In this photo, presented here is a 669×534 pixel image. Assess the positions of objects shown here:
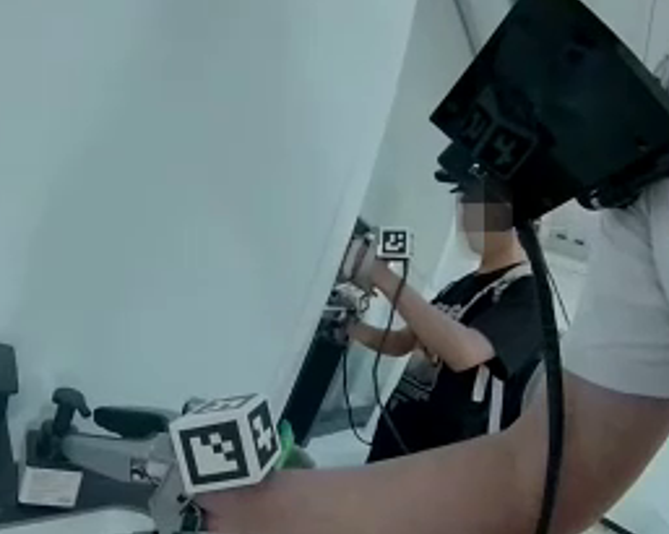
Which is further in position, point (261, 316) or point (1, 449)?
point (261, 316)

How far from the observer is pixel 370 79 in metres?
0.84

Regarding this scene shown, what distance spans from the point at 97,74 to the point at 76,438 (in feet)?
1.30

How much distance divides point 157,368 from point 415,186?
146.5 cm

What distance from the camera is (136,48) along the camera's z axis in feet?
1.29

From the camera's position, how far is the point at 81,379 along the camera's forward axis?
0.41 meters

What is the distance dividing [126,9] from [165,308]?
1.247ft

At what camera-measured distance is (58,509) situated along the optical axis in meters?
0.31

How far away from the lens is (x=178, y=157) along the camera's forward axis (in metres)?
0.47

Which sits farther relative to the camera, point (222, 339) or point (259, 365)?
point (259, 365)

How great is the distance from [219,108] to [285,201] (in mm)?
208

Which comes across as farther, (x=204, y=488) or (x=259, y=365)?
(x=259, y=365)

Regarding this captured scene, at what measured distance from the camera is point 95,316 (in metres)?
0.41

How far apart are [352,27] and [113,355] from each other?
721mm

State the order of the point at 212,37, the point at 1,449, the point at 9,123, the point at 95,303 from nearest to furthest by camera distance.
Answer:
1. the point at 1,449
2. the point at 9,123
3. the point at 95,303
4. the point at 212,37

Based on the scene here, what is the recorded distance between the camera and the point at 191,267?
0.54 m

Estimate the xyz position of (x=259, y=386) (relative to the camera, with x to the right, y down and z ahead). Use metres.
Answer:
(-0.142, 0.239, 0.764)

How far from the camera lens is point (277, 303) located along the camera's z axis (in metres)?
0.74

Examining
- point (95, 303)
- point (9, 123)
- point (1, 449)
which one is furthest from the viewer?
point (95, 303)

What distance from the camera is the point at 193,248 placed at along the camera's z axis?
530 millimetres

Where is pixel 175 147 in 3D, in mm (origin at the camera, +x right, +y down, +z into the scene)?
(-188, -158, 469)

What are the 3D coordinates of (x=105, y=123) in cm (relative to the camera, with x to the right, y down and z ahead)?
(-23.4, -17.0, 37.9)

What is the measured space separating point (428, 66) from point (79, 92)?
1575mm
